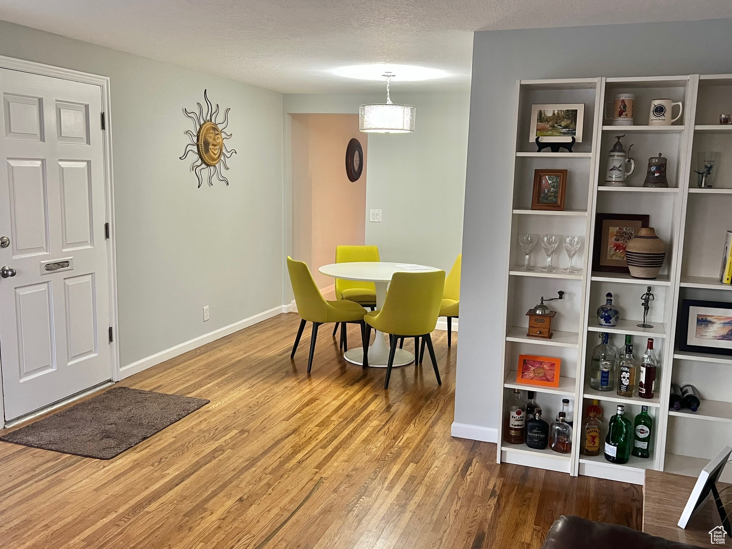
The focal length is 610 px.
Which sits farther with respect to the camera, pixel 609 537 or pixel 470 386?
pixel 470 386

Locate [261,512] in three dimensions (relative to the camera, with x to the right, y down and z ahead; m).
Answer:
(-0.46, 1.05, 2.70)

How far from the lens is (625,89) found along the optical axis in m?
3.00

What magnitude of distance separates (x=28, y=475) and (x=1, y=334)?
90 centimetres

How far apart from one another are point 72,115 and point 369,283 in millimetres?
2957

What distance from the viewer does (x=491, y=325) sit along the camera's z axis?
11.2 feet

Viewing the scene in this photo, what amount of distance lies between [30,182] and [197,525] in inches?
88.6

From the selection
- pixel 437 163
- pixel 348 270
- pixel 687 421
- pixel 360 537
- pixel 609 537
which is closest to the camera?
pixel 609 537

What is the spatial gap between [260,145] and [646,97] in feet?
12.6

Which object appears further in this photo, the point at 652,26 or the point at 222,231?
the point at 222,231

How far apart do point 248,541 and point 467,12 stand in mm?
2543

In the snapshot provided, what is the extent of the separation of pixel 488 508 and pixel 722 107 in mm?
2167

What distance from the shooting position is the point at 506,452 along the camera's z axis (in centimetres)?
326

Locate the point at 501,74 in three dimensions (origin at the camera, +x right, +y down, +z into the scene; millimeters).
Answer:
(708, -1041, 3182)

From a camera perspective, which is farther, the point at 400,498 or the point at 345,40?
the point at 345,40

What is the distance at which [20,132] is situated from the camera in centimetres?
349

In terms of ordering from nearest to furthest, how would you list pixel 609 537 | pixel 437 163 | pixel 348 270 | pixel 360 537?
pixel 609 537, pixel 360 537, pixel 348 270, pixel 437 163

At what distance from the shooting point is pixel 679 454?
3.12 m

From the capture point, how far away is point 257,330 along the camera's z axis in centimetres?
591

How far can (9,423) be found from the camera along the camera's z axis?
11.6 ft

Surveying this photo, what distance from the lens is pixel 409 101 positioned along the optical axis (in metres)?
5.96

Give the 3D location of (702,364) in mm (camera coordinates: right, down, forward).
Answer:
(1676, 449, 3041)

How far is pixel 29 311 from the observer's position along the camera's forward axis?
3.64 metres
